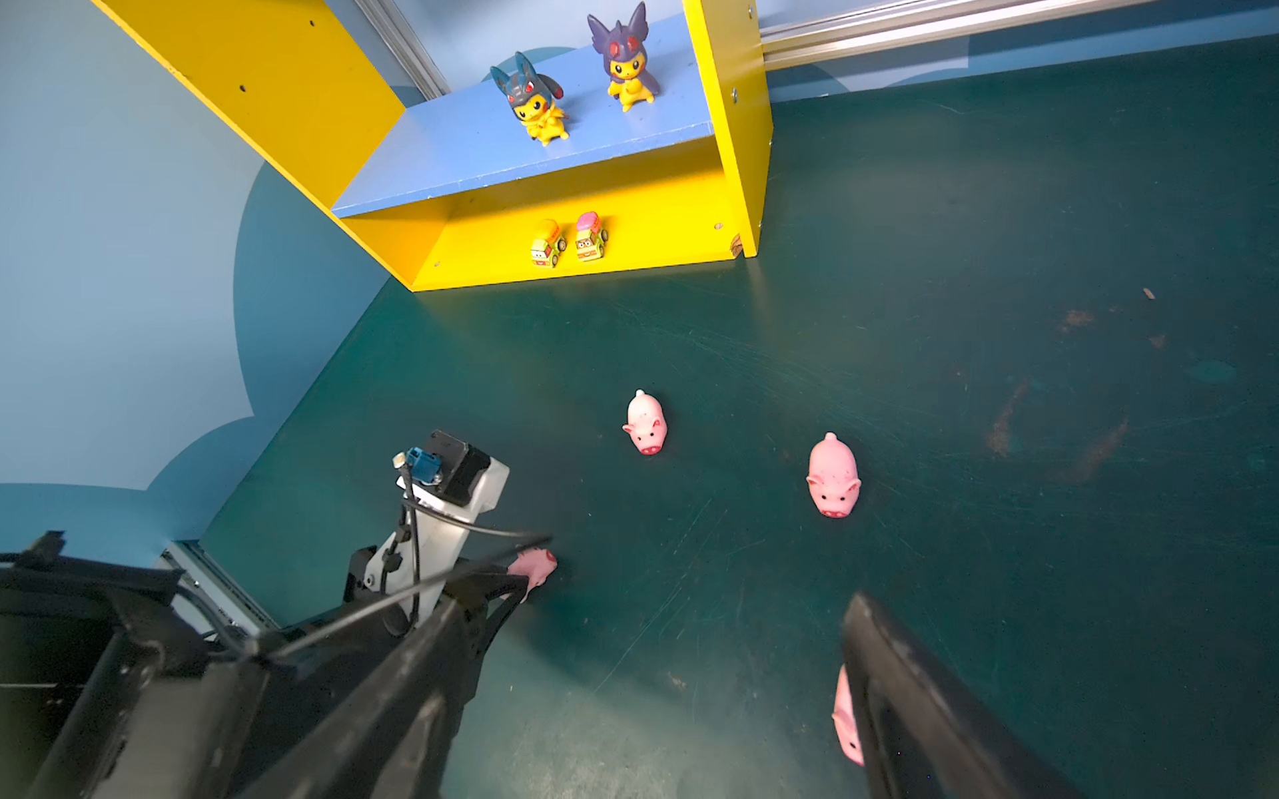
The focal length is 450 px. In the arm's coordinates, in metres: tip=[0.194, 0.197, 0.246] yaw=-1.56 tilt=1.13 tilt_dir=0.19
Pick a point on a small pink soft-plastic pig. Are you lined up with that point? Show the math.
Small pink soft-plastic pig: at (833, 467)
Going straight down, the gripper lands at: (784, 693)
Error right in the picture: about 0.057 m
Error up in the picture: about 0.119 m
Picture right, in the arm's axes = (cos(yaw), sin(yaw)) = (cos(-1.56), sin(-1.56)) = (0.011, -1.000)
Picture up, in the arm's axes = (-sin(yaw), cos(yaw)) = (1.000, 0.011)
Move = error right * picture right + error up * picture up = 0.057 * (0.011, -1.000) + 0.119 * (1.000, 0.011) = (0.120, -0.056) m
Target = tip + move = (0.194, 0.197) + (0.120, -0.056) = (0.314, 0.141) m
Length of the move = sqrt(0.120^2 + (-0.056)^2) = 0.132 m
Lined up (within 0.02 m)? 0.132 >= 0.02, so no
